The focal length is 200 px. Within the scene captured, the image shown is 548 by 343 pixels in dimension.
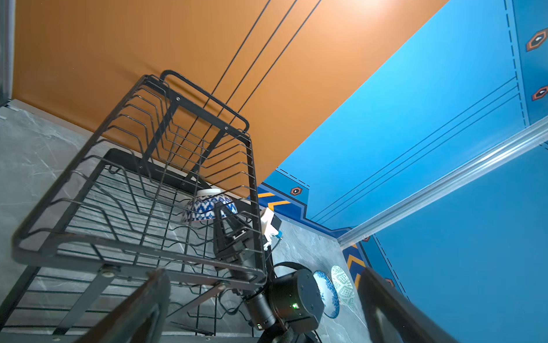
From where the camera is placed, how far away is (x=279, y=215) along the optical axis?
2.517 ft

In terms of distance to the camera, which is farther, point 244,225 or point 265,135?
point 265,135

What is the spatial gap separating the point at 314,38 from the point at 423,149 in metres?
0.534

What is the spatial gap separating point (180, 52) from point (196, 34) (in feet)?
0.153

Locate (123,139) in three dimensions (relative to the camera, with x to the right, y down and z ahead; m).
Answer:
(-0.386, -0.076, 0.484)

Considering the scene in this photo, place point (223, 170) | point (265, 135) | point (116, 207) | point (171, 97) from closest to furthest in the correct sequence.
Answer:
point (171, 97) → point (116, 207) → point (265, 135) → point (223, 170)

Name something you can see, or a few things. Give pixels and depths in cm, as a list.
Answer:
- blue-and-white bowl (205,207): 35.9 cm

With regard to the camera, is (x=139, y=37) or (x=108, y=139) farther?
(x=108, y=139)

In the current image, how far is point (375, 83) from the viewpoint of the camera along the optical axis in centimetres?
49.0

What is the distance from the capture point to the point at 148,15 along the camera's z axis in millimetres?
332

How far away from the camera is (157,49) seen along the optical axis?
14.52 inches

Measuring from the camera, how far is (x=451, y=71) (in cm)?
50.0

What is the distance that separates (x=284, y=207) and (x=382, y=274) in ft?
1.641

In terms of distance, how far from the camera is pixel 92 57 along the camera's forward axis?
14.18 inches

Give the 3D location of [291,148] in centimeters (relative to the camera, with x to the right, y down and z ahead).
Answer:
(5.0, -6.4, 58.6)

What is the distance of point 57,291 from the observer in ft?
0.891

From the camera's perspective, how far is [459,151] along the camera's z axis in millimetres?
706

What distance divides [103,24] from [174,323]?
0.515 metres
